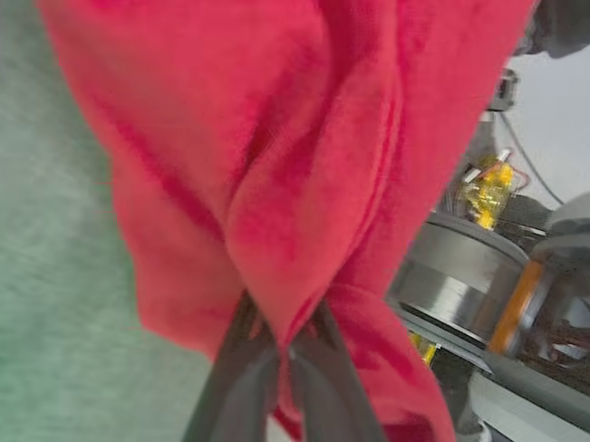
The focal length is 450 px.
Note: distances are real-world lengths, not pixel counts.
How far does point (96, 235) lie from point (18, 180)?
0.76 inches

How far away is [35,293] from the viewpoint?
3.68 inches

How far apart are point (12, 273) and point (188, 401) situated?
0.069 metres

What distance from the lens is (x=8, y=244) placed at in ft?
0.284

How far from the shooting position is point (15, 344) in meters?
0.094

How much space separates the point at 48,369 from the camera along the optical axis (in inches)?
3.98

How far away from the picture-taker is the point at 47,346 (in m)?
0.099

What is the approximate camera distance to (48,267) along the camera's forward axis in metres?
0.093

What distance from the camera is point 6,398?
0.097m

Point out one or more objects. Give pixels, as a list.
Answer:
- red garment (291, 100)

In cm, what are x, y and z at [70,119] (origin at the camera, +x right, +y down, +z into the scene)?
(-4.4, -2.0, 8.5)

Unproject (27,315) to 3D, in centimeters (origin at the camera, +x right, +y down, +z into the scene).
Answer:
(-5.7, 2.0, 9.4)

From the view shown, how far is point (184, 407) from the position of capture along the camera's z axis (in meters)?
0.136
